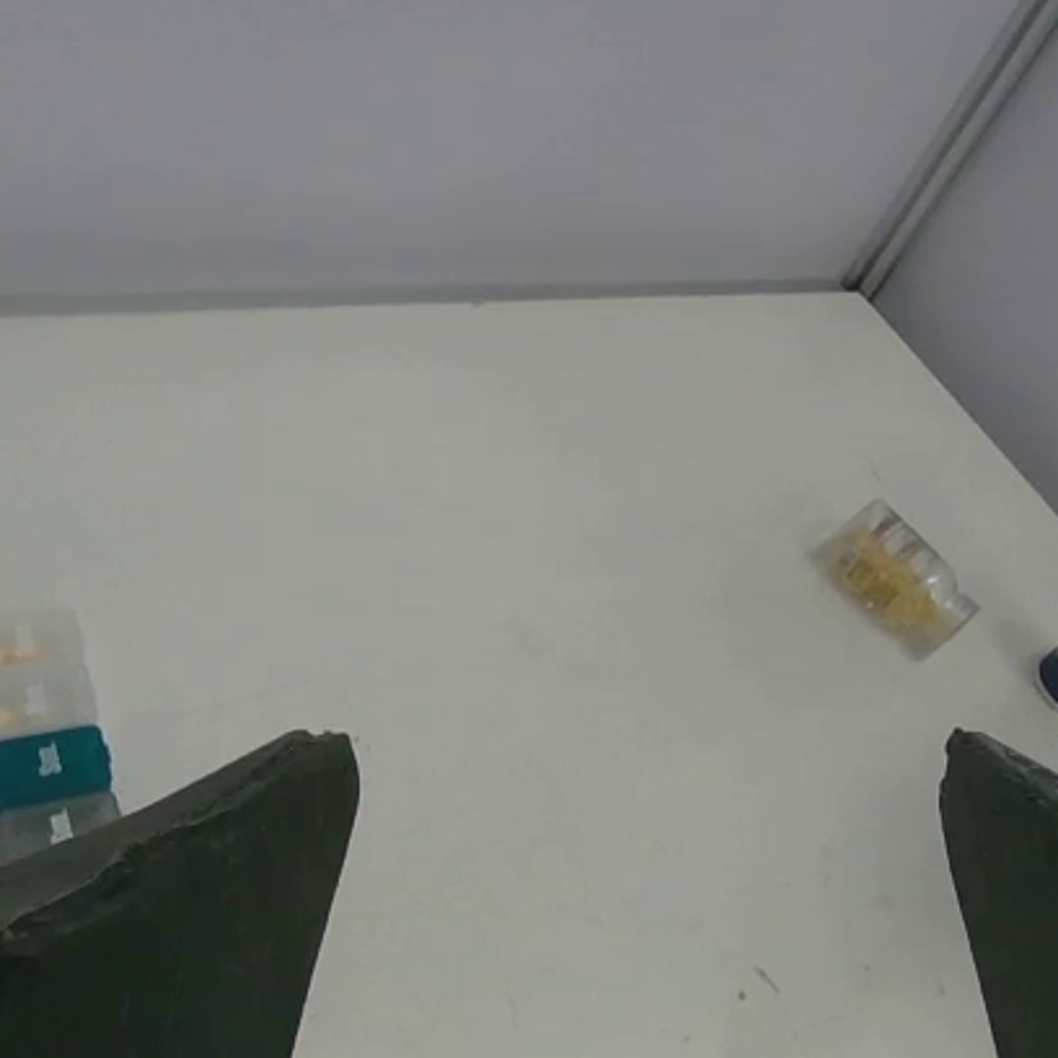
Let's figure out how wide the jar at (898, 578) is. Roughly is fine.
About 55 millimeters
hey which is further back, the jar at (898, 578) or the teal box at (47, 766)
The jar
How long would the jar at (898, 578) be if I held it up to a ruler? Roughly is fine.
About 100 millimeters
